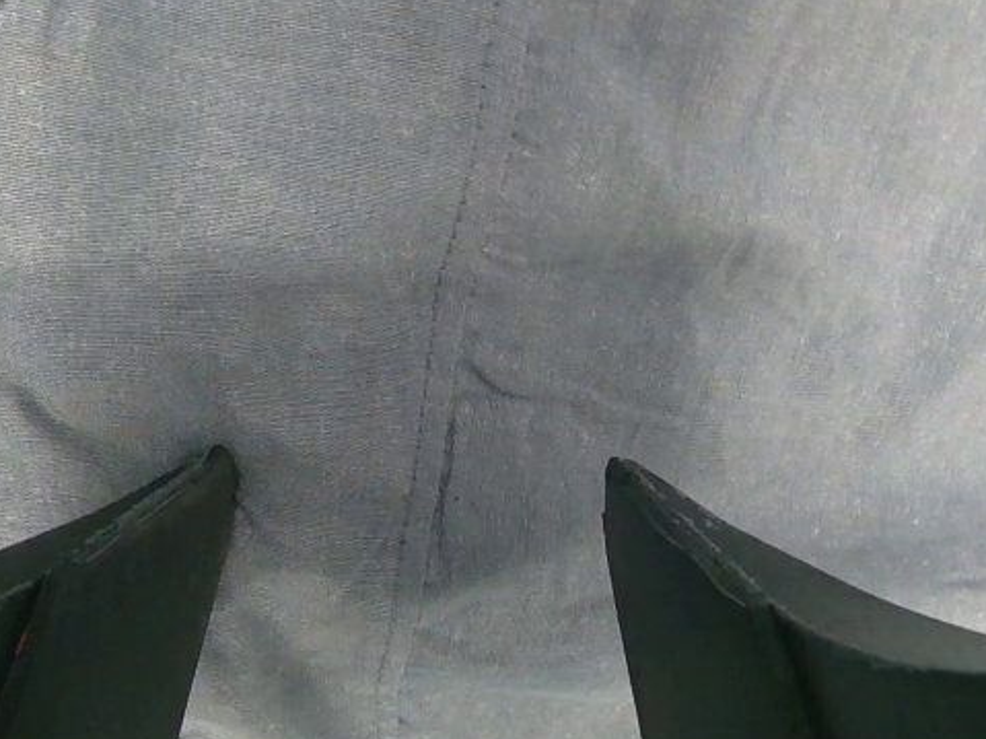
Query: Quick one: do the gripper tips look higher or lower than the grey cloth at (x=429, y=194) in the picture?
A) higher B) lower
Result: B)
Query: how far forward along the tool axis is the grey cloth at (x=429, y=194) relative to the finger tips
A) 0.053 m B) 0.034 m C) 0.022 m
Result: B)
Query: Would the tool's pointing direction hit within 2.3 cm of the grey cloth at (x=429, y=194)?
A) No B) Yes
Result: A)
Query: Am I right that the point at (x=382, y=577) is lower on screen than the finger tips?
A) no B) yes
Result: B)
